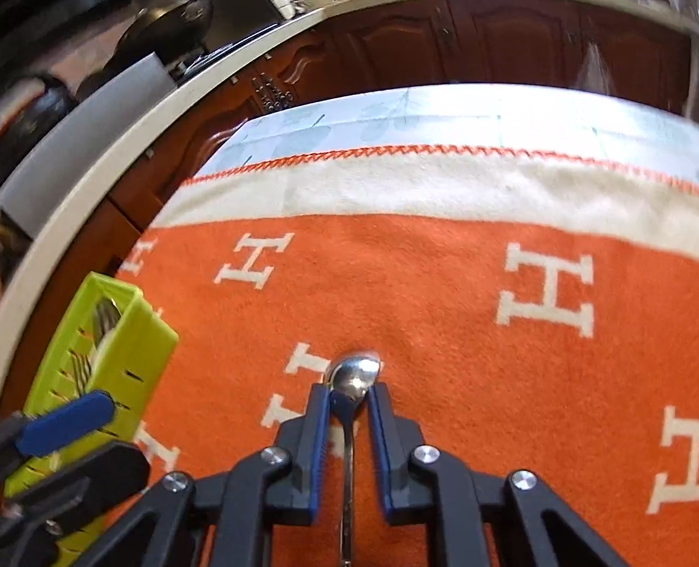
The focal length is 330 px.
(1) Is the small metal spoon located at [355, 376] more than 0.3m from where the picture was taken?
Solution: No
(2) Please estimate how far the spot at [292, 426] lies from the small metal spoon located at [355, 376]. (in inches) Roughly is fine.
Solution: 2in
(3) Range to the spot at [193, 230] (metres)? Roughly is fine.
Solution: 0.26m
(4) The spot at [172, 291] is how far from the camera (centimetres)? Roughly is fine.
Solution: 22cm
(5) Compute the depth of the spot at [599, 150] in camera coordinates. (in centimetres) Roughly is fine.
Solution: 17cm
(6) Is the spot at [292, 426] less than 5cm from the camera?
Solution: No
